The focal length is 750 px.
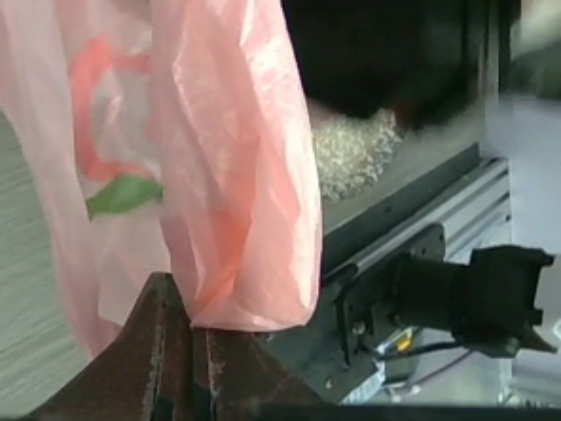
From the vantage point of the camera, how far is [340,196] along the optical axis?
0.587 metres

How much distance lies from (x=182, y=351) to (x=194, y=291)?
1.1cm

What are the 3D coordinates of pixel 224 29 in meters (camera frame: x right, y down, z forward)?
(-0.008, -0.025, 0.101)

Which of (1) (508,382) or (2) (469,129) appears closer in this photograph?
(2) (469,129)

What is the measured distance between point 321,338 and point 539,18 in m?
0.416

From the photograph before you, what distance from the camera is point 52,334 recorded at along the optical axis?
39.2cm

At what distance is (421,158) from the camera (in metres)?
0.761

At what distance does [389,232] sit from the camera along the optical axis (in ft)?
2.362

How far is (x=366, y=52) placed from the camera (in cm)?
26.1

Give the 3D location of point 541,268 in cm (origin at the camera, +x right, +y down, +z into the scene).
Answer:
(20.1, 4.5, 60.0)

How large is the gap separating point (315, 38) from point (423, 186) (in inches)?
20.80

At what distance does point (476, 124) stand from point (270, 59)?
80.2 centimetres

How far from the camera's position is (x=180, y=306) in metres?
0.122

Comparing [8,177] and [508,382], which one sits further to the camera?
[508,382]

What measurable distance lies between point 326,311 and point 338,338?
29 millimetres

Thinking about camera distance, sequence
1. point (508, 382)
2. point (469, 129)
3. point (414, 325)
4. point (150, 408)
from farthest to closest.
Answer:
point (508, 382) → point (469, 129) → point (414, 325) → point (150, 408)

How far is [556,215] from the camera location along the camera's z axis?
0.940m

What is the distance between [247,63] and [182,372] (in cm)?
4.2

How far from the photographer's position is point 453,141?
829 mm

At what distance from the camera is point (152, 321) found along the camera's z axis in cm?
11.5

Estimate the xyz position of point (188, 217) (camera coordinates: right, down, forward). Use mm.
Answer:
(-14, 1, 108)

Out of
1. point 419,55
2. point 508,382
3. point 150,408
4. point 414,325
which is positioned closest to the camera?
point 150,408

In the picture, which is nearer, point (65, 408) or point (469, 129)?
point (65, 408)
